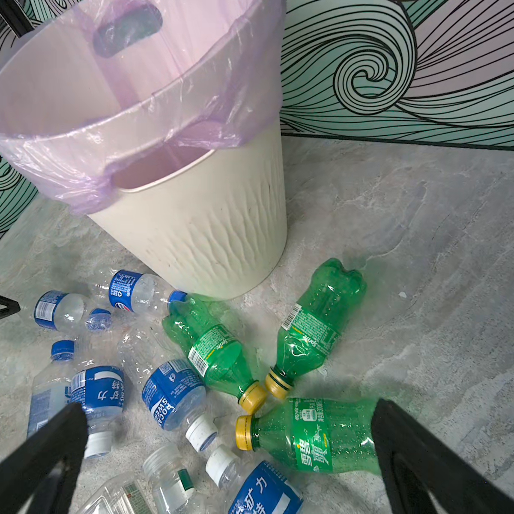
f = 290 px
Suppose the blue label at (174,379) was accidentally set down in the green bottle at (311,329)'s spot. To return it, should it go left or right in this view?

Left

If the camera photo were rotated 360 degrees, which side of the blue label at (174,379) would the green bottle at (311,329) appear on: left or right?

Right

